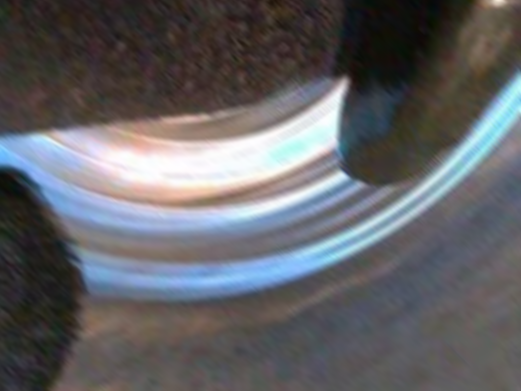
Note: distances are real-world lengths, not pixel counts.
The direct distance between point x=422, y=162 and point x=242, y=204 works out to 377mm.
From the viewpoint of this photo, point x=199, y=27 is 67mm away.
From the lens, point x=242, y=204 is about 462mm away.
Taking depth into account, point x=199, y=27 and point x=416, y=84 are 26mm apart.
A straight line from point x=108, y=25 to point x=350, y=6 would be 30mm long.
